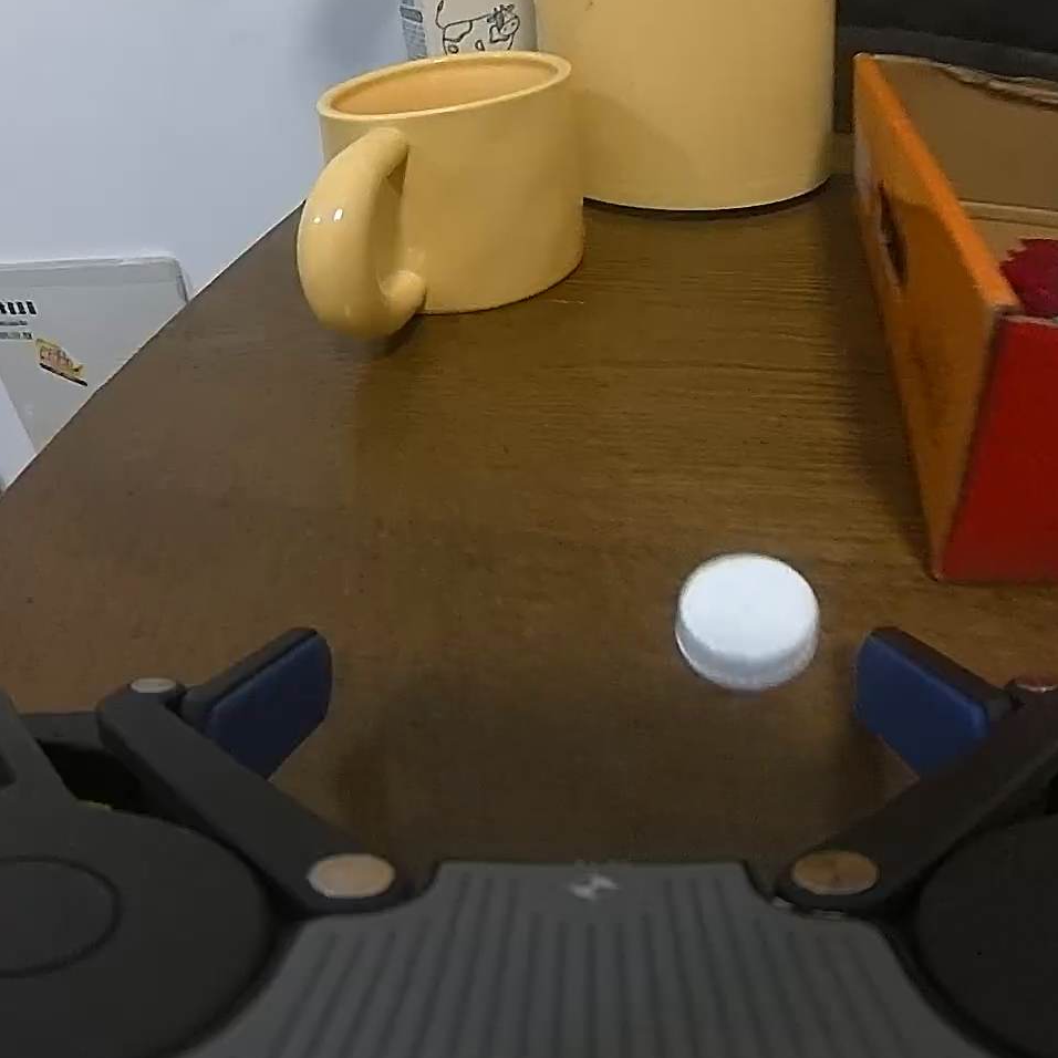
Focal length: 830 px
If the white cap at (748, 623) were mistakenly moved to exactly where the yellow mug is, would it shift to the left or right? -> left
Would a leftward swipe starting at the white cap at (748, 623), as seen by the camera, head toward the yellow mug? -> yes
A list sorted from nearest to farthest from the camera puts the white cap at (748, 623) before the yellow mug. Is that order correct or wrong? -> correct
Sliding a ruler held flat across the picture from its bottom edge upward, which of the white cap at (748, 623) or the yellow mug does the ruler reach first? -> the white cap
Would the white cap at (748, 623) need a longer hook than the yellow mug to pull it in to the camera? -> no
